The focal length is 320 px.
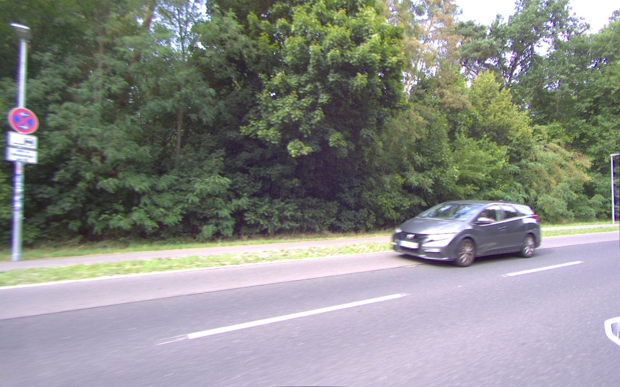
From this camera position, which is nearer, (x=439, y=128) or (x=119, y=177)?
(x=119, y=177)

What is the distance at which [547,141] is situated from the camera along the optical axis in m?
24.9

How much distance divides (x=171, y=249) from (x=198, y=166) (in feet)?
18.0

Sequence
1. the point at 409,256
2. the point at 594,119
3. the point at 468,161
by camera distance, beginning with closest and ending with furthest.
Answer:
1. the point at 409,256
2. the point at 468,161
3. the point at 594,119

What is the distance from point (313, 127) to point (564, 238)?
1029 centimetres

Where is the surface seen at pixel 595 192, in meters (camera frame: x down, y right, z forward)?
(-0.29, 25.14, 28.22)

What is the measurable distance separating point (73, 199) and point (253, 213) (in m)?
6.36

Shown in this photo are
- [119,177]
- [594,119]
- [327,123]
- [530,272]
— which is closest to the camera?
[530,272]

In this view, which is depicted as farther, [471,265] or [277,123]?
[277,123]

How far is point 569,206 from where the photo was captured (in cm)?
2738

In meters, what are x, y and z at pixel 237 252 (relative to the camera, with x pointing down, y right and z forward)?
(1.41, -1.96, 8.27)

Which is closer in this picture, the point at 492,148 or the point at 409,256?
the point at 409,256

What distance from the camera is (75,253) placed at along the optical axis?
27.0 ft

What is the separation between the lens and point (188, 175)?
13.0m

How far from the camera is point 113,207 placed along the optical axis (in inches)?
481

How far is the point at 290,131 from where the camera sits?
1536 cm

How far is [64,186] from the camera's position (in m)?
10.8

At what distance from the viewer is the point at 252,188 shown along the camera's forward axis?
14.5 metres

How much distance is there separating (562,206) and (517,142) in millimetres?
9260

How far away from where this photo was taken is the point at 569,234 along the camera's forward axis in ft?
43.7

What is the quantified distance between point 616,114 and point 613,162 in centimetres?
776

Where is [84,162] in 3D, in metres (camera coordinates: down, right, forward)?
(-1.03, -7.38, 10.29)

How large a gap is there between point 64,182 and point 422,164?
53.8ft
